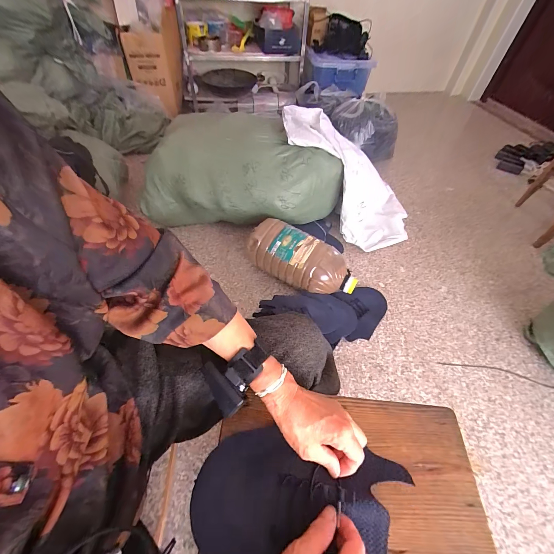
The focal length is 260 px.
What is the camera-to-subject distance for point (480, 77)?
6.155 ft

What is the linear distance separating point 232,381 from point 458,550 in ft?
1.039

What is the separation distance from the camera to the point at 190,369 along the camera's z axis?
37.2 centimetres

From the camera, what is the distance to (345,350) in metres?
0.845

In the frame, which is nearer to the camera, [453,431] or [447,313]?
[453,431]

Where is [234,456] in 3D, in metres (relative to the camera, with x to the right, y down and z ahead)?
(-0.054, 0.229, 0.335)

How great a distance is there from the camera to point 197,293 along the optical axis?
0.298 meters

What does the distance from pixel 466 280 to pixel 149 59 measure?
1964 mm

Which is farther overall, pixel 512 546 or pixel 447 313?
pixel 447 313

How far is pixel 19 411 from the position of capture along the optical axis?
0.191m

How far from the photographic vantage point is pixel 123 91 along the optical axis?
1.421 metres

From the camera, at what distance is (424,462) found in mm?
342

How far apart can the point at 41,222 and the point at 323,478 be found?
1.248 feet

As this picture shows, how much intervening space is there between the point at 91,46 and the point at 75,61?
0.249m

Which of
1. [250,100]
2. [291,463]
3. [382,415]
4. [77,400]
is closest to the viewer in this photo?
[77,400]

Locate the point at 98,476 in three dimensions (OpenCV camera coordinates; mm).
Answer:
(-182, 203, 268)

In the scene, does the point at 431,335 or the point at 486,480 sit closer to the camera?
the point at 486,480

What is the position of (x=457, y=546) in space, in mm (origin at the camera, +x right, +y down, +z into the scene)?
(204, 306, 297)

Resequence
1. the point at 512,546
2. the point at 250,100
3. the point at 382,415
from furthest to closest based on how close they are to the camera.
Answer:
the point at 250,100, the point at 512,546, the point at 382,415

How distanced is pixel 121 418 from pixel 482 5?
2.992m

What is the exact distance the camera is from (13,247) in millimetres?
174

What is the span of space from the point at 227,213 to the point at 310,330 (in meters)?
0.733

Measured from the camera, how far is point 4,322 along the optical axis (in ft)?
0.565
